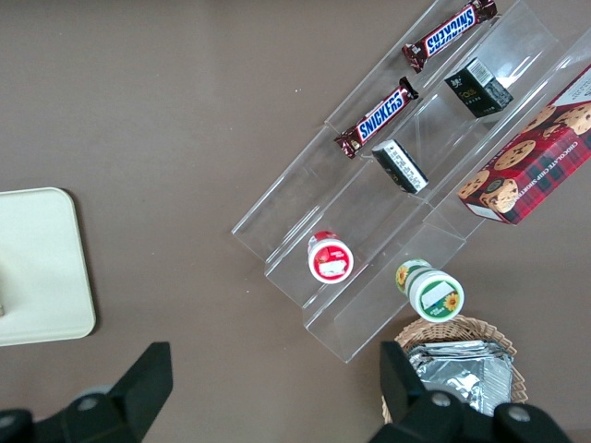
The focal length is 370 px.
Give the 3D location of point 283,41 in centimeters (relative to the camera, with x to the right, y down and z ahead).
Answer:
(-2.7, -26.8, 55.6)

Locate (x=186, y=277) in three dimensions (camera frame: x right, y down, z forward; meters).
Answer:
(-0.191, 0.097, 0.608)

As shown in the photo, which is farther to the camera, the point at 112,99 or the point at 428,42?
the point at 112,99

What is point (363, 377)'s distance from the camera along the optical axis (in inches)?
25.29

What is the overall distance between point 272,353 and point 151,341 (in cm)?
21.9

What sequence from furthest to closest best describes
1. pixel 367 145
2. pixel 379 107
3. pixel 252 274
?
pixel 252 274, pixel 367 145, pixel 379 107

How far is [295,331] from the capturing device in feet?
2.05

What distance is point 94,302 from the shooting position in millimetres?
610

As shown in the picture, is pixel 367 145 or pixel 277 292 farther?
pixel 277 292

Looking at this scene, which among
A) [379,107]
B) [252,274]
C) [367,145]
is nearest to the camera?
[379,107]

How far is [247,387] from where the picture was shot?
2.095 ft

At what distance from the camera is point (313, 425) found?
65.1cm

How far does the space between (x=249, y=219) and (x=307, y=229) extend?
9.5 centimetres

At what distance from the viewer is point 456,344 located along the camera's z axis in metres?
0.58

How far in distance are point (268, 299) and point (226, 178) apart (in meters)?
0.21

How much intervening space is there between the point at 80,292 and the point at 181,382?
0.753ft

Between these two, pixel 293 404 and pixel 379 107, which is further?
pixel 293 404

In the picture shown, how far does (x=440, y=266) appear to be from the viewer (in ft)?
1.51

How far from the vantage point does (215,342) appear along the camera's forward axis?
2.051 ft

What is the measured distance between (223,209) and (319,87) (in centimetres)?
24.6

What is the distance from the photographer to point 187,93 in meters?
0.56

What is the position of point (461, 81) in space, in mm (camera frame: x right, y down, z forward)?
(195, -167, 448)

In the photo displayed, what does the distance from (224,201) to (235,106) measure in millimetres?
150
